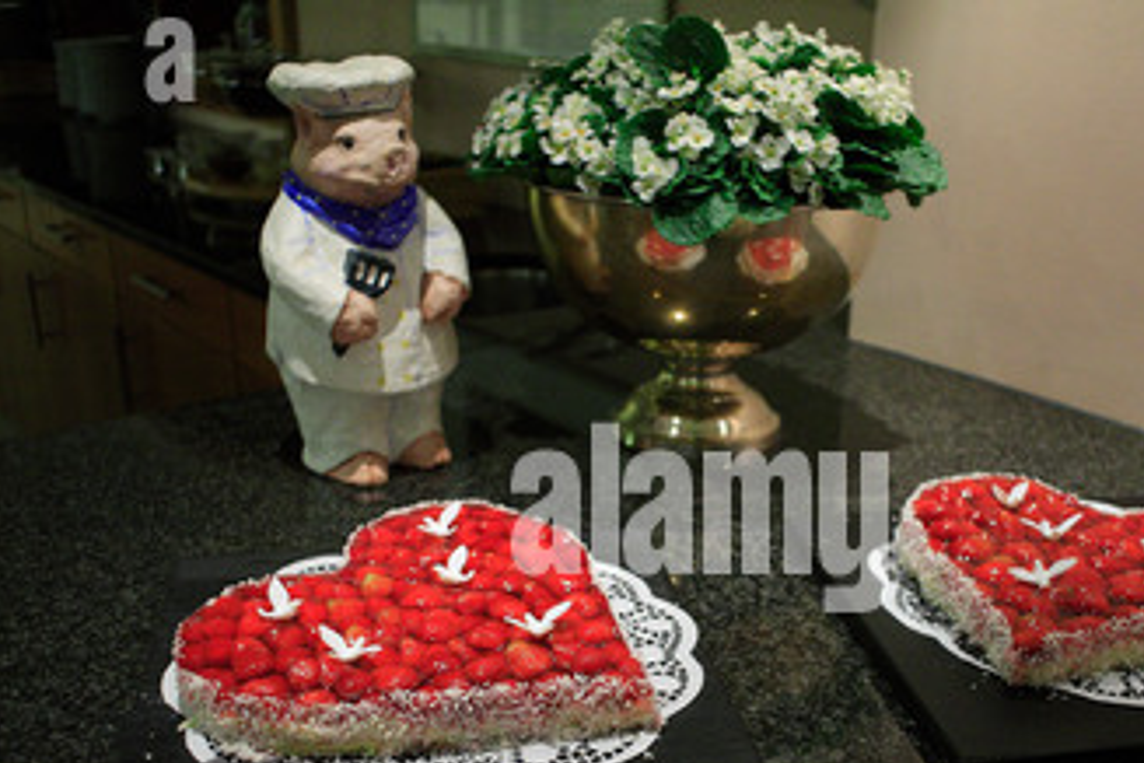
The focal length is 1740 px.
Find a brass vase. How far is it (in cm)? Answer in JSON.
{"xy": [701, 306], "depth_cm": 147.4}
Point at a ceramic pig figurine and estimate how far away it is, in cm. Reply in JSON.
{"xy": [362, 274], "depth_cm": 135.2}
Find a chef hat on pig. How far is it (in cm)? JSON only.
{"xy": [344, 85], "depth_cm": 128.6}
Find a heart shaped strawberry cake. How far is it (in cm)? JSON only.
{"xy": [418, 645], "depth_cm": 110.0}
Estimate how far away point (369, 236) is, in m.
1.350
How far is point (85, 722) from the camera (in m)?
1.119
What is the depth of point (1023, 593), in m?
1.204
